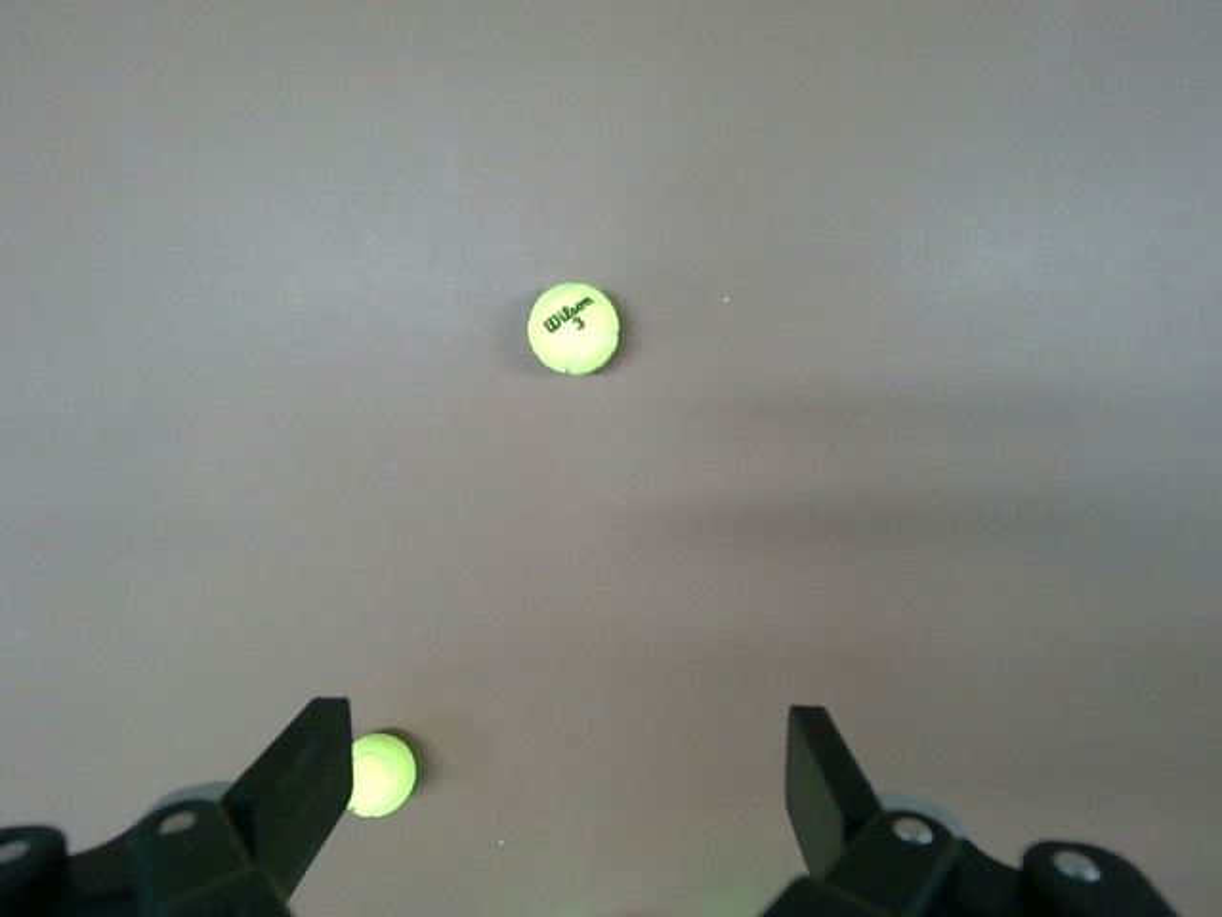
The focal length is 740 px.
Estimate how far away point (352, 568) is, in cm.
64.1
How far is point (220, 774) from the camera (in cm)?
68.0
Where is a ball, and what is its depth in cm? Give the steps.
Location: (575, 323)
Edge pixels: (527, 328), (617, 328)
Apparent span = 617 − 527 = 90 px
Physical span ≈ 6.6 cm
Depth = focal length × physical span / apparent span = 740 × 6.6 / 90 = 54.3 cm
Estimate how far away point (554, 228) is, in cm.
58.5
